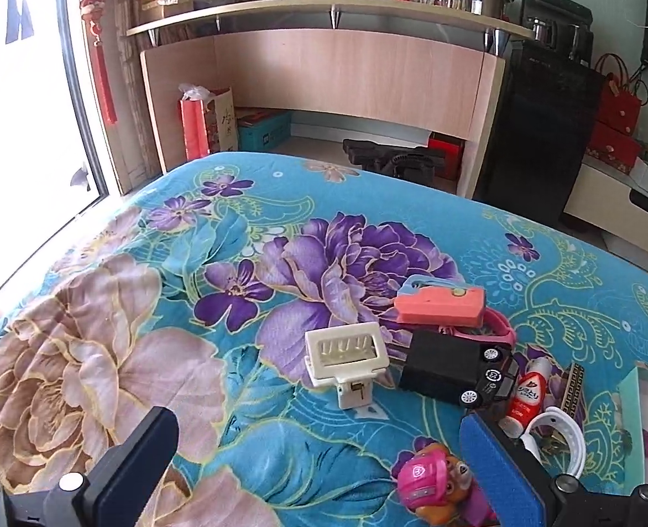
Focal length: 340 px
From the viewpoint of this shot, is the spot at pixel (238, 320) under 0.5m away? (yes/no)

Yes

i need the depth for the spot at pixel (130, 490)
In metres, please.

Around 0.064m

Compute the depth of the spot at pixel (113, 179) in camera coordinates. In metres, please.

Around 1.270m

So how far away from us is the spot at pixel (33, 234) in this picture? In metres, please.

Around 1.223m

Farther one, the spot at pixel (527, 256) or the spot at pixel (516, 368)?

The spot at pixel (527, 256)

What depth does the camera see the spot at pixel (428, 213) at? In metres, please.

Around 0.383m

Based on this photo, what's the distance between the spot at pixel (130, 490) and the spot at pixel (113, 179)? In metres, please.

Around 1.556m

